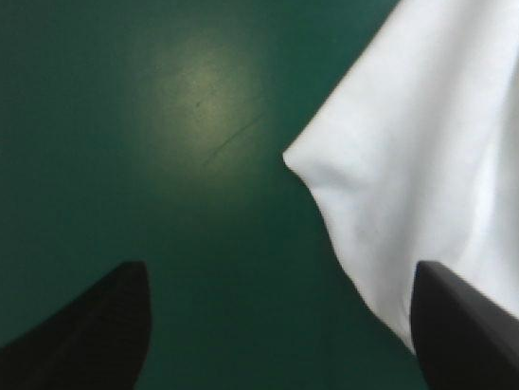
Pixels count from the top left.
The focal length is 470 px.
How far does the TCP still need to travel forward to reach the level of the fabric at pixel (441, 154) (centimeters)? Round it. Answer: 5
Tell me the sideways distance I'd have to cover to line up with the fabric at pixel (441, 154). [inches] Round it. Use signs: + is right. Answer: 2
